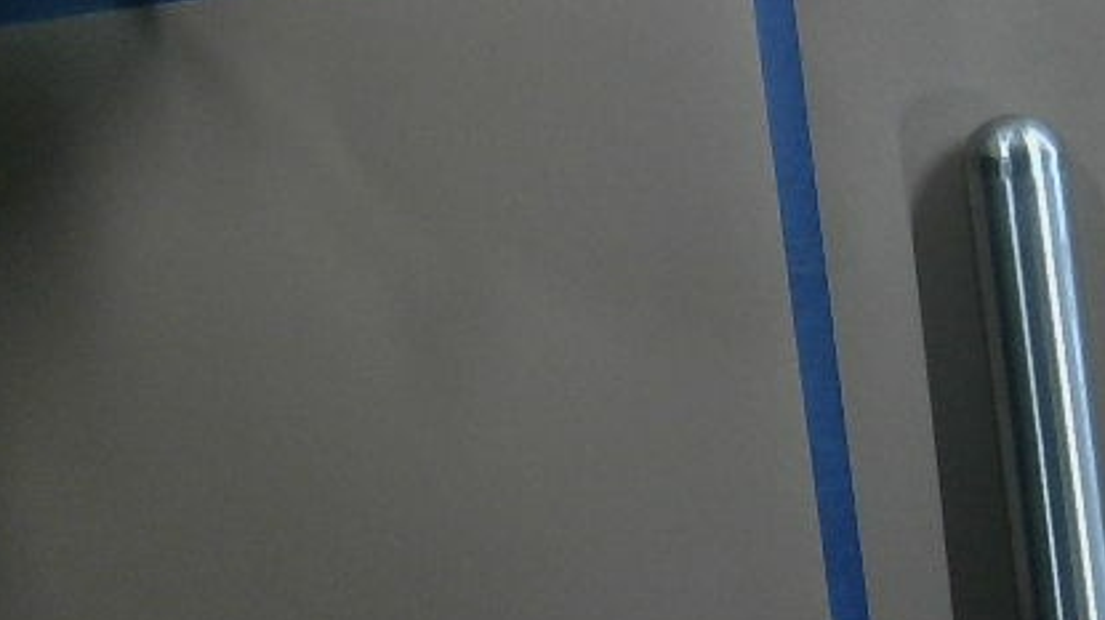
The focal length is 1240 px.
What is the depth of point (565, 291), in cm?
31.4
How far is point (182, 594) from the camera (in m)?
0.325
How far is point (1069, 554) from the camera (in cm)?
29.9
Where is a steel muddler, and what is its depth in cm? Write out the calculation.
Position in the image: (1050, 443)
Opposite edges: (1015, 457), (1092, 448)
Apparent span = √((1092 - 1015)² + (457 - 448)²) = 78 px
True span ≈ 1.8 cm
Distance = focal length · true span / apparent span = 1240 · 1.8 / 78 = 28.6 cm
